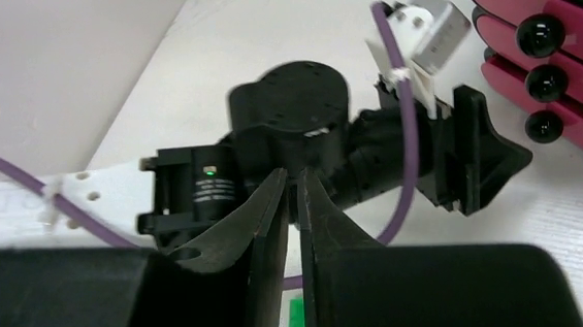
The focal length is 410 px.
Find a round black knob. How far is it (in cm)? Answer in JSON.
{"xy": [541, 32], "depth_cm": 26.1}
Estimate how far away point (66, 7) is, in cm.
76.8
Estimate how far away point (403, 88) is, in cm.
23.3
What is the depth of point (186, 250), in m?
0.076
